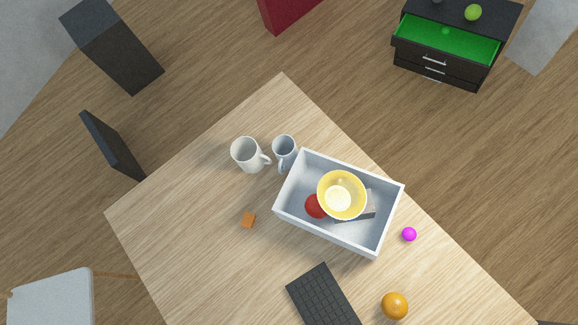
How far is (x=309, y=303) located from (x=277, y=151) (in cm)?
45.0

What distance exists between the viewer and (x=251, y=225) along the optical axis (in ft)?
3.57

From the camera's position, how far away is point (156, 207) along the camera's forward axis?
1.18 metres

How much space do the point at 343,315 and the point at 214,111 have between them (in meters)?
1.74

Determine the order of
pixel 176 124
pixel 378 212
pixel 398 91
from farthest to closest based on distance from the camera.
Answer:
1. pixel 176 124
2. pixel 398 91
3. pixel 378 212

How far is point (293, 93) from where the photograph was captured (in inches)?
48.95

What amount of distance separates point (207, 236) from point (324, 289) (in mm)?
390

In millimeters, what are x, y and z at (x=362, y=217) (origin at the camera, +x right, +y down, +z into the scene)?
(208, 156, 1023)

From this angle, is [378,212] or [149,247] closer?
[378,212]

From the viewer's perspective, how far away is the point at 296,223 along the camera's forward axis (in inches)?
40.27

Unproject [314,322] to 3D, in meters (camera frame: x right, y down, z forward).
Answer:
(0.068, 0.425, 0.966)

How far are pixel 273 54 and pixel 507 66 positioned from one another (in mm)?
1447

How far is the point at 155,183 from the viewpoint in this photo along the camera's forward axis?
3.980 feet

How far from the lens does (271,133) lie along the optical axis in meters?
1.20

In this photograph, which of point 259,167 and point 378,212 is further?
point 259,167

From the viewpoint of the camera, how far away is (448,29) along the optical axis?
5.988 feet

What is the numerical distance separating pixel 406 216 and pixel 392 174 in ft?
3.40

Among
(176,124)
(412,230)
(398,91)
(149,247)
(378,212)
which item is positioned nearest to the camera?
(412,230)

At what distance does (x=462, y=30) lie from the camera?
185.3cm

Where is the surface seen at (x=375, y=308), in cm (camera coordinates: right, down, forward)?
(23.1, 38.9, 96.7)

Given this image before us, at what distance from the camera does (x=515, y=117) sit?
6.674ft

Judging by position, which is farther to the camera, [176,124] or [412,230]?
[176,124]

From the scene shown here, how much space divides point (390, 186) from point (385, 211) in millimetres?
99
